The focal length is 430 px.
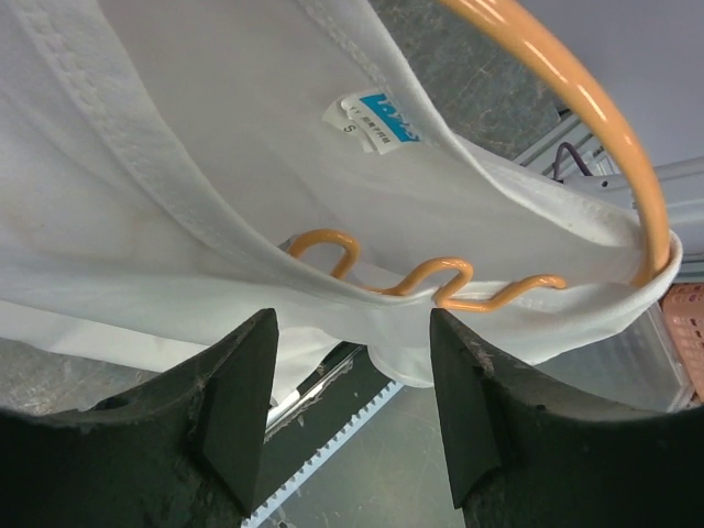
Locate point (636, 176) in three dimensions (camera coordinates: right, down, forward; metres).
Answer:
(0.075, -0.023, 0.115)

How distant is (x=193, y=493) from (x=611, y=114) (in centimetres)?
11.6

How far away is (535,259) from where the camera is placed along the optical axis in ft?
0.541

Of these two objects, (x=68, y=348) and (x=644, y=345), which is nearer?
(x=68, y=348)

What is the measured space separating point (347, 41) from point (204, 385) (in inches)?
3.06

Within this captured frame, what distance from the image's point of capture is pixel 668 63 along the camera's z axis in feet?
1.843

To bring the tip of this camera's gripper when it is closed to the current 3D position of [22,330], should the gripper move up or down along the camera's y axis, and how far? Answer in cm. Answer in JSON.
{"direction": "down", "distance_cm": 3.0}

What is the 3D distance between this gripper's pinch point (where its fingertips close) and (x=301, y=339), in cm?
26.3

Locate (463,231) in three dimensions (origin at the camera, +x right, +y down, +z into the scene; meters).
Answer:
(0.038, -0.011, 0.156)

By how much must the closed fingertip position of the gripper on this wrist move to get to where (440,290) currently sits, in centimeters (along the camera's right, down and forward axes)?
(3.5, -0.8, 2.1)

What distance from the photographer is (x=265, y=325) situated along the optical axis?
129 millimetres

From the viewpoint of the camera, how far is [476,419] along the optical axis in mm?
90

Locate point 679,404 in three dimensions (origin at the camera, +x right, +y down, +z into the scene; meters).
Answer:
(0.555, 0.244, 0.735)

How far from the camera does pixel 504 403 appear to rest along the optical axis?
0.075m

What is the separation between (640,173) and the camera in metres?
0.114

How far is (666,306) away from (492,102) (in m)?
0.468

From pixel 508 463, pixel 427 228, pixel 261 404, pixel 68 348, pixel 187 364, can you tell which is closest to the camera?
pixel 508 463

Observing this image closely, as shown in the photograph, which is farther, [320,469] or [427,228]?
[320,469]

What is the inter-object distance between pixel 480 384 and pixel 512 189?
0.069m

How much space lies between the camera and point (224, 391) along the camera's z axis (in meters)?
0.089

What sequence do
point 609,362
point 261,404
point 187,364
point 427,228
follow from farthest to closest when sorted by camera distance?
point 609,362 → point 427,228 → point 261,404 → point 187,364

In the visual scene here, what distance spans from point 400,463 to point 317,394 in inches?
5.11

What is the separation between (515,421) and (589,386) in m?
0.656

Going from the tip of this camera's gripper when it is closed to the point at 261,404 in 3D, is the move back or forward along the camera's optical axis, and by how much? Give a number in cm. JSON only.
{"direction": "back", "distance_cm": 2.7}

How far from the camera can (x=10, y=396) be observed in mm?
314

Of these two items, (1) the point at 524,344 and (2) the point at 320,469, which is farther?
(2) the point at 320,469

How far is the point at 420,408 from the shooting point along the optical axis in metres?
0.482
